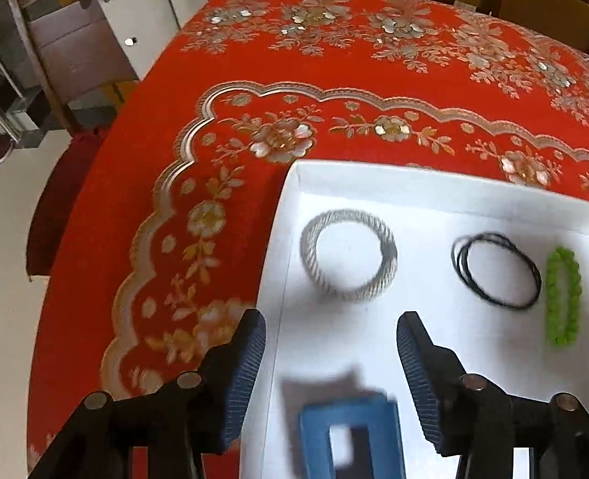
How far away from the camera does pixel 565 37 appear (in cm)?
50.3

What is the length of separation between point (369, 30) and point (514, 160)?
0.688 ft

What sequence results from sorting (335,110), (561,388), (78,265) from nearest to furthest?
(561,388) < (78,265) < (335,110)

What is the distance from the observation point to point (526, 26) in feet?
1.71

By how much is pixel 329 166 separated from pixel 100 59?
2.397 ft

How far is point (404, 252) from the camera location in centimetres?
19.4

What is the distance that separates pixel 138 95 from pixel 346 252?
25.5 centimetres

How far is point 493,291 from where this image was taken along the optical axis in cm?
17.9

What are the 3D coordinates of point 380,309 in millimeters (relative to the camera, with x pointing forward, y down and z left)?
(181, 41, -49)

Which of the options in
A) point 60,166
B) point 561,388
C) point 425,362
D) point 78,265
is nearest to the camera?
point 425,362

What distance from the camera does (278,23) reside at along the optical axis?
1.037ft

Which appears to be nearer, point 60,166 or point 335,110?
point 335,110

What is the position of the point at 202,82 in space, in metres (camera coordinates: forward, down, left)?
(0.277, -0.146, 0.089)

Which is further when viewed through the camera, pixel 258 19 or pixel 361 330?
pixel 258 19

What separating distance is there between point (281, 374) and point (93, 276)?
15.0cm

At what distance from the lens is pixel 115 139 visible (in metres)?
0.26

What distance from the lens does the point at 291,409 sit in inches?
6.43

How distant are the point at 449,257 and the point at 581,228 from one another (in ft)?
0.43

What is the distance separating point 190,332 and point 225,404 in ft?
0.40

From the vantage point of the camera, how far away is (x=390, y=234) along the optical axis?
19.8 cm

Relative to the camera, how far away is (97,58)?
0.58 m

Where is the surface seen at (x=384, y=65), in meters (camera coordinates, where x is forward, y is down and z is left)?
(0.274, -0.167, -0.083)

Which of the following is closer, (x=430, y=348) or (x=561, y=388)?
(x=430, y=348)
